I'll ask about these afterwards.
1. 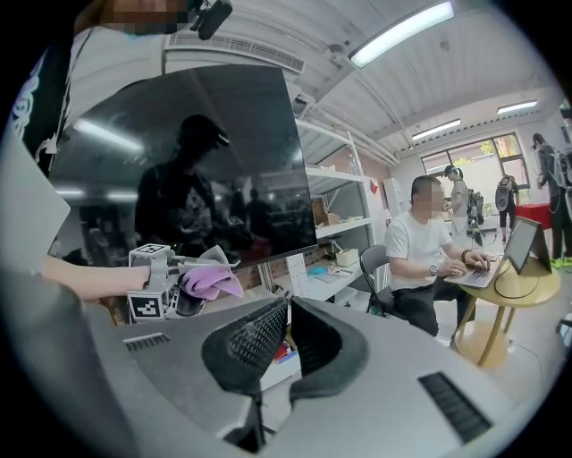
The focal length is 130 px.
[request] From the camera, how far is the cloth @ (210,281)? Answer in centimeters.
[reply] 22.1 cm.
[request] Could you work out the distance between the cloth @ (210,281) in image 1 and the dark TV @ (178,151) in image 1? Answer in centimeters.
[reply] 31.0 cm.
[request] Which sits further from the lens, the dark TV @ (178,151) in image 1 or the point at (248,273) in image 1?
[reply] The point at (248,273) in image 1.
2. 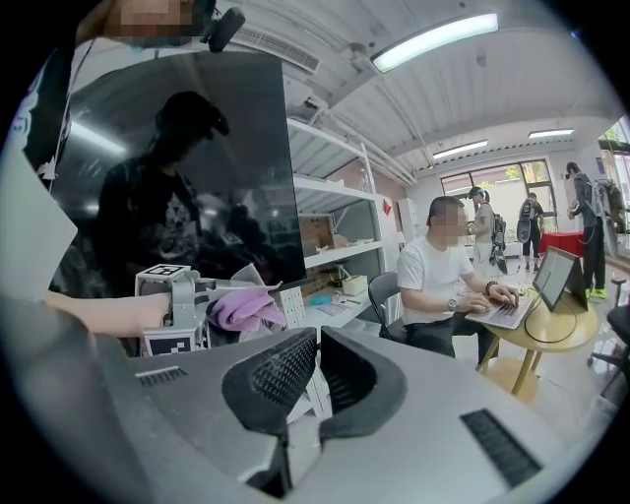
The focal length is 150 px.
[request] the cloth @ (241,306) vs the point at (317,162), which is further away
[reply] The point at (317,162).
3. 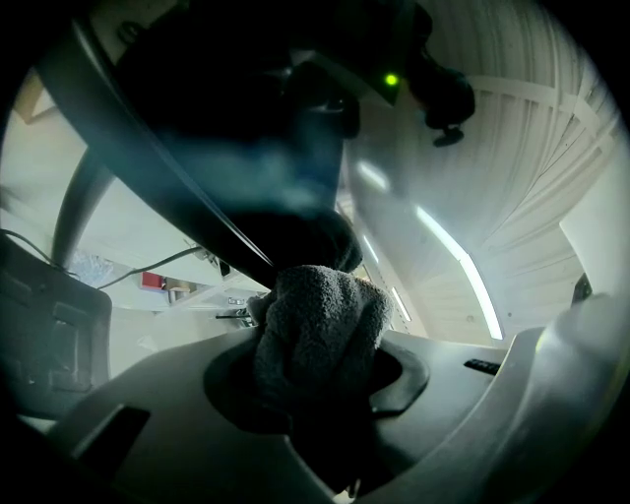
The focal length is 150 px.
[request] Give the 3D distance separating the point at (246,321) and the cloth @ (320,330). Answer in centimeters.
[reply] 126.7 cm.
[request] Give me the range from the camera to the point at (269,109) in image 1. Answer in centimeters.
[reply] 31.5 cm.
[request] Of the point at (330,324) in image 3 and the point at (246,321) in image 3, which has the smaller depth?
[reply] The point at (330,324) in image 3.
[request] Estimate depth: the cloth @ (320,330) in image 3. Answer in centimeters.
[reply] 7.2 cm.
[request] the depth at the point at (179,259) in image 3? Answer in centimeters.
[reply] 42.5 cm.
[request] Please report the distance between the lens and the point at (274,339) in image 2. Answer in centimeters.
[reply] 8.0 cm.
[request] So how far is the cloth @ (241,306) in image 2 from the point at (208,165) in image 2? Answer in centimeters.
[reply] 25.4 cm.
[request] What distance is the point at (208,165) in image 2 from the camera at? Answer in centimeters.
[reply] 20.9 cm.
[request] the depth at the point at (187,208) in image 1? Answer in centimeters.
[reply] 26.1 cm.
